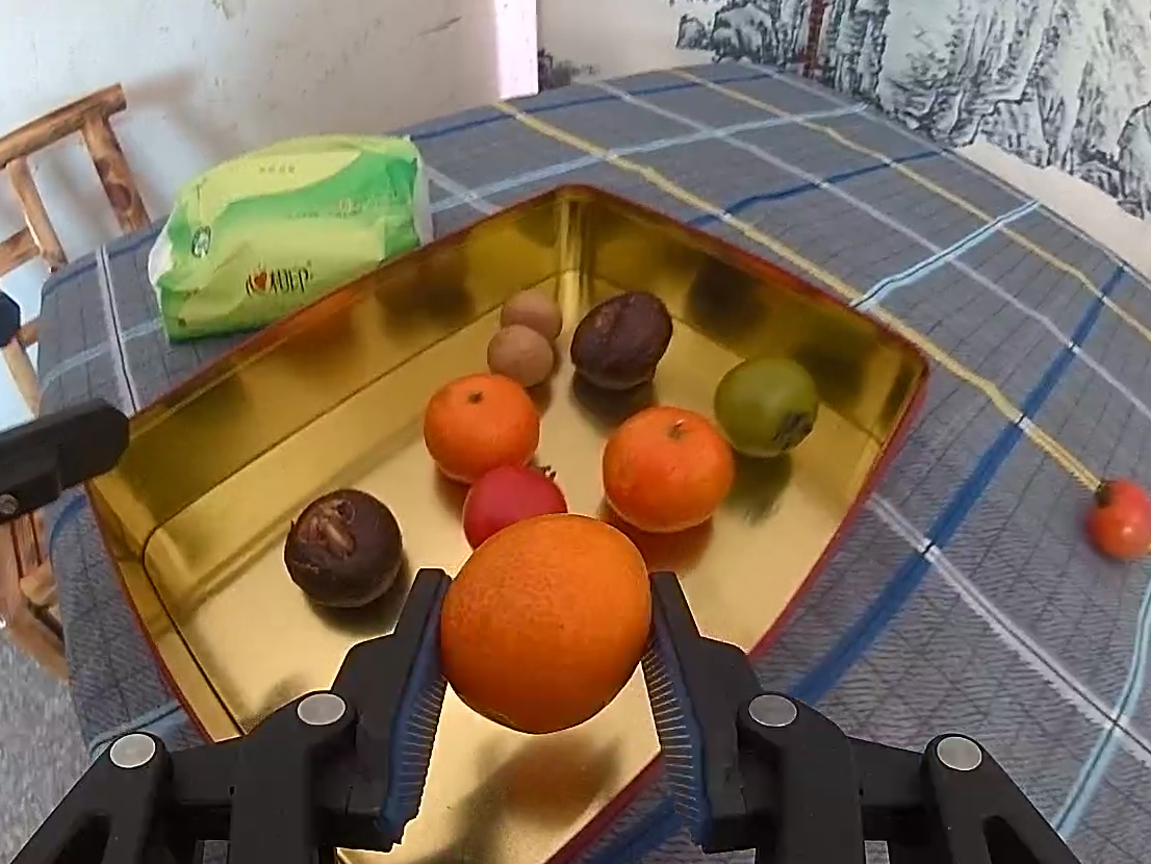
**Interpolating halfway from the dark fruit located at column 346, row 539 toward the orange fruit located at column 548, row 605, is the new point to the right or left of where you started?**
right

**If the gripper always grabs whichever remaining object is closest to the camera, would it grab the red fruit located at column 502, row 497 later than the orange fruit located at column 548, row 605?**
yes

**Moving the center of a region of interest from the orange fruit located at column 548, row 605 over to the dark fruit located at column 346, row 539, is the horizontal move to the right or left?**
left

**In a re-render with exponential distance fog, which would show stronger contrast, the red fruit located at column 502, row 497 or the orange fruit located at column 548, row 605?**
the orange fruit

